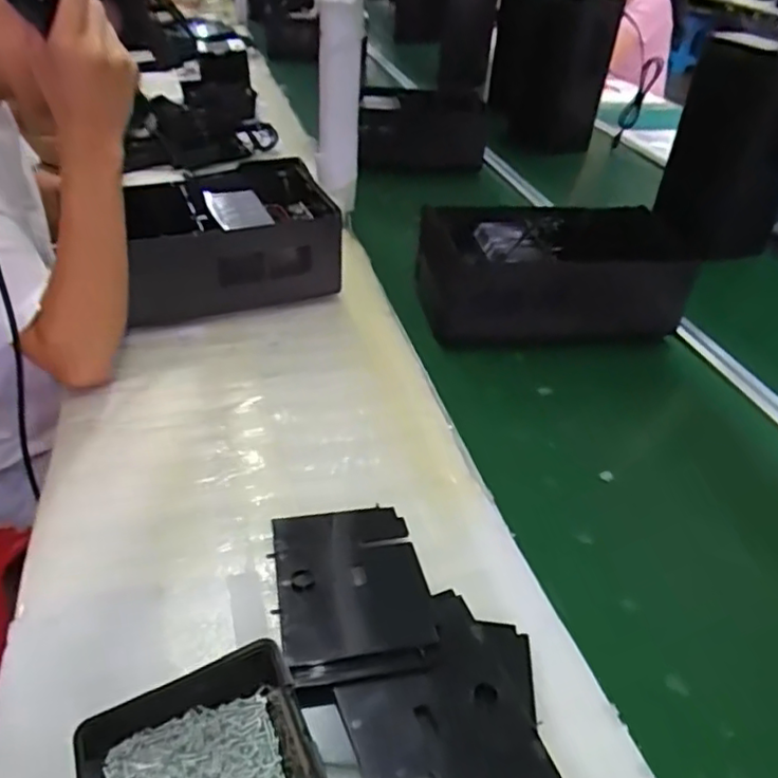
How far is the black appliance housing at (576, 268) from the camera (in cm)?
97.0
